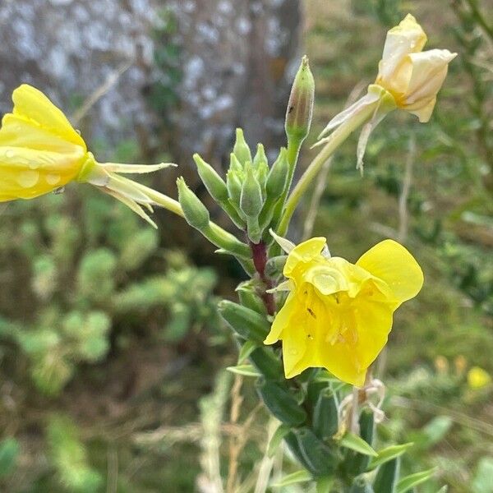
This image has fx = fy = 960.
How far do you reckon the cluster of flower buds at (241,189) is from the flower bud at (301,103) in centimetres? 2.8
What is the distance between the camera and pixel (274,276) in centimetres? 23.8
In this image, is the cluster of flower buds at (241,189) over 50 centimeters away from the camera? nope
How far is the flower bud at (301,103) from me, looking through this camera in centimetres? 24.1
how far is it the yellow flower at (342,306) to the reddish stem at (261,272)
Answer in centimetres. 2.2
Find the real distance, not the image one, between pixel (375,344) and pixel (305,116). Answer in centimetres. 6.1
